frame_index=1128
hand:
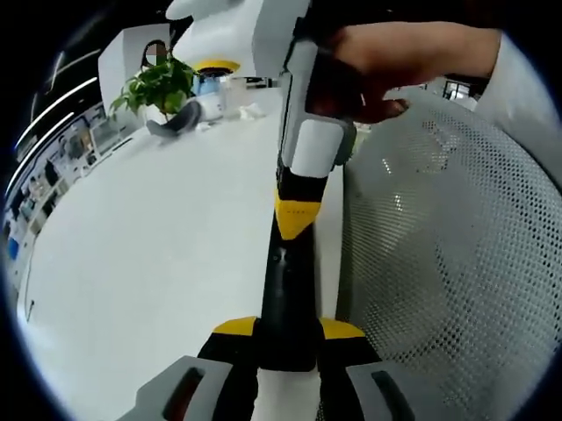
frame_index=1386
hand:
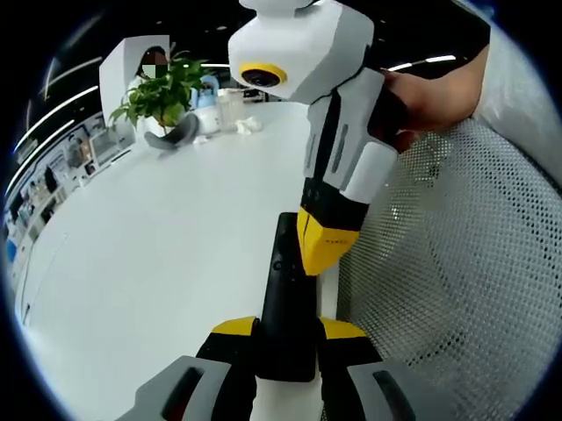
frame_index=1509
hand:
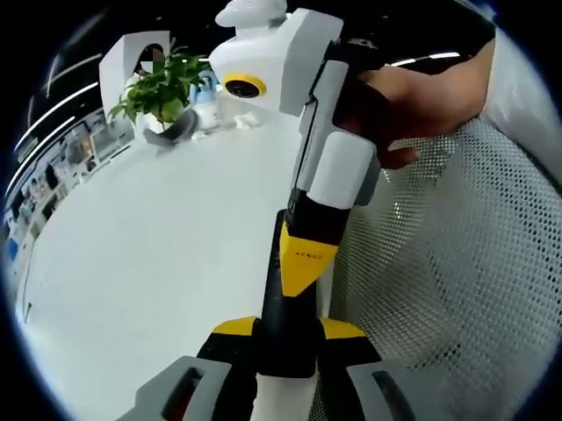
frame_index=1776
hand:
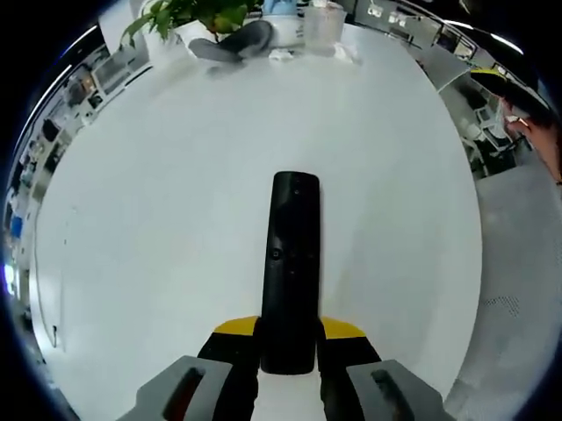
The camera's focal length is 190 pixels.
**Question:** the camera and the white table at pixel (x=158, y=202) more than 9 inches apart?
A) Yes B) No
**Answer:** B

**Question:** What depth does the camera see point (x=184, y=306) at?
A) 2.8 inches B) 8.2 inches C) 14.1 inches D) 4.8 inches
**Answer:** D

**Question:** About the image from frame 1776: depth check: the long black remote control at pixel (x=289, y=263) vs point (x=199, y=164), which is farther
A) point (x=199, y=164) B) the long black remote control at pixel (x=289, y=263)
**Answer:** A

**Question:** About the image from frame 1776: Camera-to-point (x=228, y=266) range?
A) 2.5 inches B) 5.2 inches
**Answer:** B

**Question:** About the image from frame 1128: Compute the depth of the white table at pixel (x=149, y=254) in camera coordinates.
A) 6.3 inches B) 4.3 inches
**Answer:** A

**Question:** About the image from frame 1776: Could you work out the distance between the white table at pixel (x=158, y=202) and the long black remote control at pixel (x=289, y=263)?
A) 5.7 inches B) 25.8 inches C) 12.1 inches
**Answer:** A

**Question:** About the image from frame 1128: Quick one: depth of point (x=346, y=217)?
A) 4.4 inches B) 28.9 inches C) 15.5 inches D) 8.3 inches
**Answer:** D

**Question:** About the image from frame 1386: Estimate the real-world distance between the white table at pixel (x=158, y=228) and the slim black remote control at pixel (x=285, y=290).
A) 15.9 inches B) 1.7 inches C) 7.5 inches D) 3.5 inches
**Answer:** C

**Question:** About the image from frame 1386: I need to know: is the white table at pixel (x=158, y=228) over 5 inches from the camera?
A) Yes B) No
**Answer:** A

